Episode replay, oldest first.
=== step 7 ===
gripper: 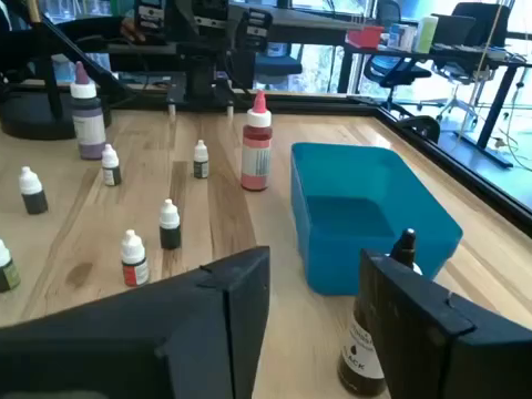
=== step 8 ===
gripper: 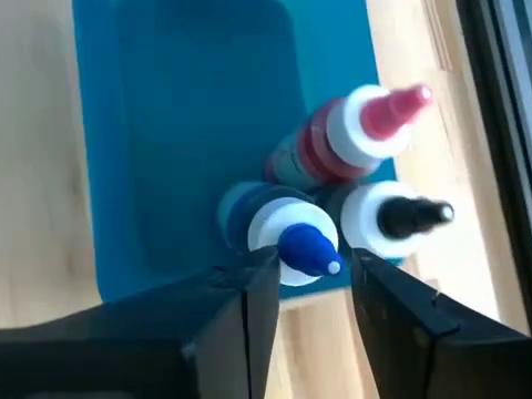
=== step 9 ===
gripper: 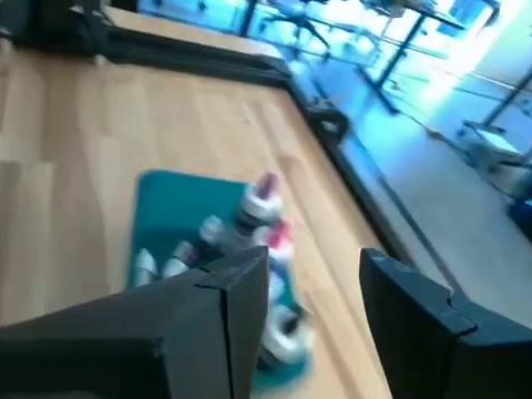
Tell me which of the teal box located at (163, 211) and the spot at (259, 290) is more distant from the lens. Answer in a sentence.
Of the two, the teal box located at (163, 211) and the spot at (259, 290), the farther is the teal box located at (163, 211).
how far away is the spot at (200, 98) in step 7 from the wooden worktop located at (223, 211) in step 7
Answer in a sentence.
As the crow flies, the wooden worktop located at (223, 211) in step 7 to the spot at (200, 98) in step 7 is 35.2cm.
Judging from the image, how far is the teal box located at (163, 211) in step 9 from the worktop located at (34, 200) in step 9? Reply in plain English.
Straight-line distance, the teal box located at (163, 211) in step 9 to the worktop located at (34, 200) in step 9: 11.5cm.
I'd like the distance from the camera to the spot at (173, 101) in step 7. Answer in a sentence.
From the lens, the spot at (173, 101) in step 7 is about 66.7cm away.
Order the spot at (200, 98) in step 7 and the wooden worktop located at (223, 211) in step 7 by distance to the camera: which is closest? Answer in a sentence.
From the camera's viewpoint, the closer of the spot at (200, 98) in step 7 and the wooden worktop located at (223, 211) in step 7 is the wooden worktop located at (223, 211) in step 7.
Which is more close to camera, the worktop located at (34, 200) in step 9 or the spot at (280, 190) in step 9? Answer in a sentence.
Comparing the worktop located at (34, 200) in step 9 and the spot at (280, 190) in step 9, the smaller distance from the camera belongs to the worktop located at (34, 200) in step 9.
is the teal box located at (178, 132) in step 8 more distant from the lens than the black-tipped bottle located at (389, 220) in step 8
yep
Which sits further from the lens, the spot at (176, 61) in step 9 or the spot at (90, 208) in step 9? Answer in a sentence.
Of the spot at (90, 208) in step 9 and the spot at (176, 61) in step 9, the one sitting further away is the spot at (176, 61) in step 9.
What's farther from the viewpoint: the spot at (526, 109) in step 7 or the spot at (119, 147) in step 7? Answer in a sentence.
Of the pair the spot at (526, 109) in step 7 and the spot at (119, 147) in step 7, the one farther out is the spot at (526, 109) in step 7.
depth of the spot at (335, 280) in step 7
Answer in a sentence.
The spot at (335, 280) in step 7 appears at a camera distance of 29.3cm.
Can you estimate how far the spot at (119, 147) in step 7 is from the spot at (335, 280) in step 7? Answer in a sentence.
distance from the spot at (335, 280) in step 7 to the spot at (119, 147) in step 7 is roughly 38.4cm
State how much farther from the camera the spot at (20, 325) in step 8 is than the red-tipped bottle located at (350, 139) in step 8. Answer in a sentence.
Measured from the camera, the spot at (20, 325) in step 8 sits behind the red-tipped bottle located at (350, 139) in step 8 by 5.0cm.
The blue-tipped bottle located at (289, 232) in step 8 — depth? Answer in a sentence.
The blue-tipped bottle located at (289, 232) in step 8 lies at roughly 10.5cm from the camera.
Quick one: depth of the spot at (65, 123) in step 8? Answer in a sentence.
Measured from the camera, the spot at (65, 123) in step 8 is 18.8cm away.
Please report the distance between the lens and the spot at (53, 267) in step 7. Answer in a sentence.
Measured from the camera, the spot at (53, 267) in step 7 is 30.9cm away.
